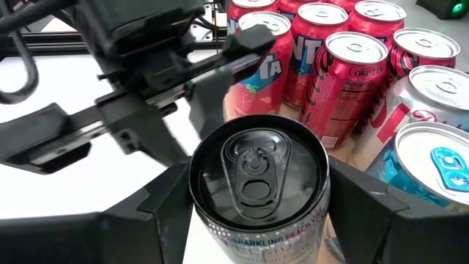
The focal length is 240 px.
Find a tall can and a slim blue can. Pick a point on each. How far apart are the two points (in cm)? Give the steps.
Tall can: at (349, 68), depth ≈ 20.4 cm
Slim blue can: at (421, 162), depth ≈ 12.1 cm
Gap across the image ≈ 7.1 cm
Depth gap = 20.4 - 12.1 = 8.3 cm
Straight-line distance = √(gap across the image² + depth gap²) = √(7.1² + 8.3²) = 10.9 cm
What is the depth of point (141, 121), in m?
0.135
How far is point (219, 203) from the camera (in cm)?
8.7
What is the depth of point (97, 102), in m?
0.132
